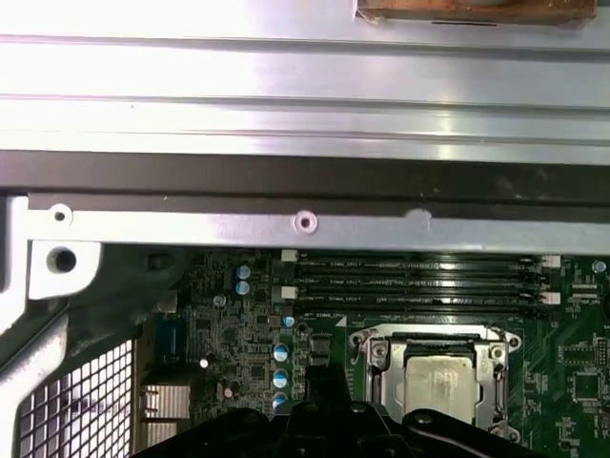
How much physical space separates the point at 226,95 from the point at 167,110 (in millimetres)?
41

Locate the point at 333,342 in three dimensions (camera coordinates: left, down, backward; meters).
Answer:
(-0.018, 0.064, -0.223)

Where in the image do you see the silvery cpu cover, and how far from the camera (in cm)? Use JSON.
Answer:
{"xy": [434, 336], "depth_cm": 22.1}

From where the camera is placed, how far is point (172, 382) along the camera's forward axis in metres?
0.196

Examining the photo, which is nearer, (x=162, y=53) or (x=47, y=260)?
(x=47, y=260)

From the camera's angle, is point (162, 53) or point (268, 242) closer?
point (268, 242)

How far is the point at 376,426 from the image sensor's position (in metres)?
0.101

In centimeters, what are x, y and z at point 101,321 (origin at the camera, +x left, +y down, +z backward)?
(6.4, 2.8, -11.8)

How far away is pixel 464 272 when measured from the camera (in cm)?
22.3

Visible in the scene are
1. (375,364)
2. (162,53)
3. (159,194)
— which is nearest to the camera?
(159,194)

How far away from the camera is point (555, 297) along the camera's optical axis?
0.208 metres

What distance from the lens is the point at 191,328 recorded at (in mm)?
222

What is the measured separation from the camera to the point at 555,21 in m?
0.251

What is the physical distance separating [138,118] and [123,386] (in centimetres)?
17.1

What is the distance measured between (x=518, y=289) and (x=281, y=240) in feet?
0.651

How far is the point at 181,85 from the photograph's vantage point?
9.97 inches

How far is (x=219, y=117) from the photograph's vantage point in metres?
0.255

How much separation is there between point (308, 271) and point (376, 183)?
0.492 feet
